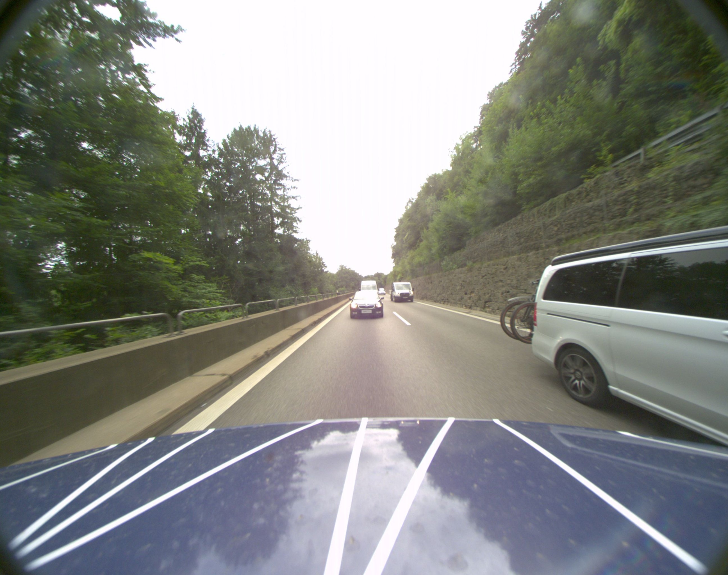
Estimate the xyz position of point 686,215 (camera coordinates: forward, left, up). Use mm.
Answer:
(5874, -7377, 1724)

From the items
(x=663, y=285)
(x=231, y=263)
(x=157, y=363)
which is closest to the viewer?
(x=663, y=285)

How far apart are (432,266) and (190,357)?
30.1 meters

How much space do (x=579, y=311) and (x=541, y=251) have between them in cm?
938

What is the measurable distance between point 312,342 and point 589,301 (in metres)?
6.93

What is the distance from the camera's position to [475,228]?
792 inches

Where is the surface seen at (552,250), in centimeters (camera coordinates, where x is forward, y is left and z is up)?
(956, -702, 150)

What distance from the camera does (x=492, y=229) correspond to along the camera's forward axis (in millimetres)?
17608

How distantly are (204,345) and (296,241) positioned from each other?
94.9 ft

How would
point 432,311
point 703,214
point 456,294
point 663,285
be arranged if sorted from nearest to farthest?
point 663,285 → point 703,214 → point 432,311 → point 456,294

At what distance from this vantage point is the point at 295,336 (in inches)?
334

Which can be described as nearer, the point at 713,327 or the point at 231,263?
the point at 713,327

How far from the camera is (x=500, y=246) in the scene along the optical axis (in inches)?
601

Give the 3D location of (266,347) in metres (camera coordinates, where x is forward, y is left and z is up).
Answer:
(7.12, 2.76, -1.58)

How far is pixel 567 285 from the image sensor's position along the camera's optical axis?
3367 mm

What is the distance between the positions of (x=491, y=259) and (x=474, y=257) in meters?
3.65

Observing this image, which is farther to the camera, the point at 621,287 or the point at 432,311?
the point at 432,311

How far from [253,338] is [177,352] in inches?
108

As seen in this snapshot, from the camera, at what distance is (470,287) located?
1633 cm

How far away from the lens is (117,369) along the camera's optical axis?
10.4 ft

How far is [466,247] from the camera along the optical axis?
23.4 meters

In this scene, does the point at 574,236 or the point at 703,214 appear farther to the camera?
the point at 574,236

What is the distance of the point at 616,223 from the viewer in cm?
783
